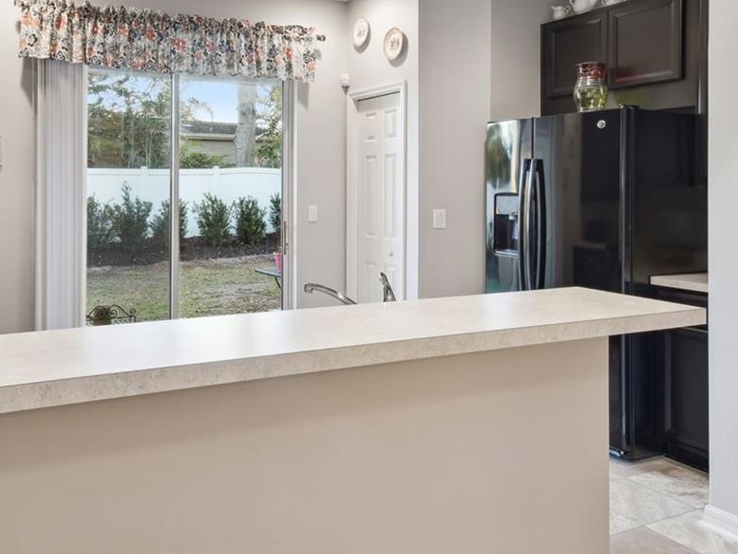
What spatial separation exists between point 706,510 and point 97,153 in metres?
3.60

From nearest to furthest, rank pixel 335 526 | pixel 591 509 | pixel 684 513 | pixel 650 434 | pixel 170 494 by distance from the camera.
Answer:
pixel 170 494 → pixel 335 526 → pixel 591 509 → pixel 684 513 → pixel 650 434

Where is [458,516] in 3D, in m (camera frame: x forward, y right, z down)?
(1.69, 0.18, 0.53)

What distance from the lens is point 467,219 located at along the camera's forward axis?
4.47 meters

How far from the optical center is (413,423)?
1581 mm

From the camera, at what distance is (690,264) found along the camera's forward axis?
393 centimetres

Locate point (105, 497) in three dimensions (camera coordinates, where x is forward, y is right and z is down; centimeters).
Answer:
(118, -46, 38)

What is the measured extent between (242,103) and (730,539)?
356cm

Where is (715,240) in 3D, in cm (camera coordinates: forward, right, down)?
(296, 133, -16)

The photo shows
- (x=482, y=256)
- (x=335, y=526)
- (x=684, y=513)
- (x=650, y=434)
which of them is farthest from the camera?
(x=482, y=256)

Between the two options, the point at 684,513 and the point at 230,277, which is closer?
the point at 684,513

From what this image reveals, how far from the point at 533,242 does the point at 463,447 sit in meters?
2.51

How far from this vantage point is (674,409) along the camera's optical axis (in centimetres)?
373

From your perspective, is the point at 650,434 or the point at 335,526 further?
the point at 650,434

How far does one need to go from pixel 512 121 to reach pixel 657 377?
1.55 metres

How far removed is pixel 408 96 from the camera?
4397 millimetres

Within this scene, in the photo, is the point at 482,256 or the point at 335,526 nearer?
the point at 335,526

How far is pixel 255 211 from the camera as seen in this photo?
4.83m

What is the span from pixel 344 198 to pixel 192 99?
1.35 metres

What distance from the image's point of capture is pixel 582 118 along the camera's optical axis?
3.75 m

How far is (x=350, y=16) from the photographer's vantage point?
4.98 metres

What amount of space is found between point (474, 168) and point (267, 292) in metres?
1.69

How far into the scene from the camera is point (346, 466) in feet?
4.88
